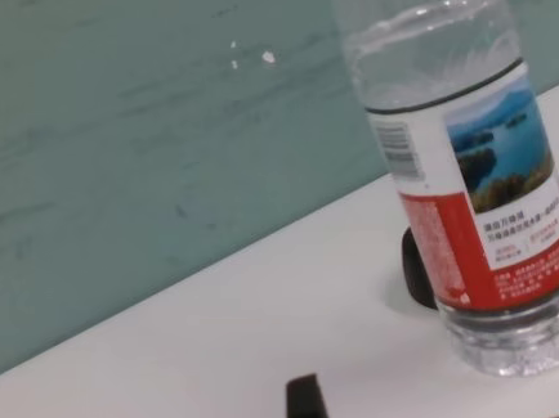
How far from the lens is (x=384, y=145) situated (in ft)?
0.994

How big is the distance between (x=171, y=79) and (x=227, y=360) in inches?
8.41

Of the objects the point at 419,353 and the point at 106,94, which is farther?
the point at 106,94

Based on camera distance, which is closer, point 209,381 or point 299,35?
point 209,381

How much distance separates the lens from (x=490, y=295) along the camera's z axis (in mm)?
303

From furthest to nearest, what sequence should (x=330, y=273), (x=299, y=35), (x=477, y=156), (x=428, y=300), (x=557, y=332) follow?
(x=299, y=35)
(x=330, y=273)
(x=428, y=300)
(x=557, y=332)
(x=477, y=156)

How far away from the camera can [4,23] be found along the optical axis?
49.8 centimetres

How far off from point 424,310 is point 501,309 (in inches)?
3.83

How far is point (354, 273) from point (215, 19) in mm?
209

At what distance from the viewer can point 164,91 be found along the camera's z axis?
1.780 feet

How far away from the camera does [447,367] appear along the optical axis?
34.7 cm

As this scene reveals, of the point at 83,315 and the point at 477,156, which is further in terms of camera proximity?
the point at 83,315

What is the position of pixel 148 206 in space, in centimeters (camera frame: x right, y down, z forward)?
(-9.3, -0.2, 55.3)

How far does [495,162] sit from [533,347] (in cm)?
8.2

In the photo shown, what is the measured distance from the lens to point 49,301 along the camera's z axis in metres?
0.538

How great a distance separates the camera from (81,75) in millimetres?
521

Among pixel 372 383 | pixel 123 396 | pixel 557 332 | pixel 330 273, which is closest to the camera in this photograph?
pixel 557 332

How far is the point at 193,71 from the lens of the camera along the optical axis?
54.8 centimetres

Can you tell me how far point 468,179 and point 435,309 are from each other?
0.126 m

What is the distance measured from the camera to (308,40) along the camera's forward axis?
575mm

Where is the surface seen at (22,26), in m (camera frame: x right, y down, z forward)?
(-0.164, -0.117, 0.502)

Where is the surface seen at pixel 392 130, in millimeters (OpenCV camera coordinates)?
(43, -30, 291)

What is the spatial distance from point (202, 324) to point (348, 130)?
203 mm
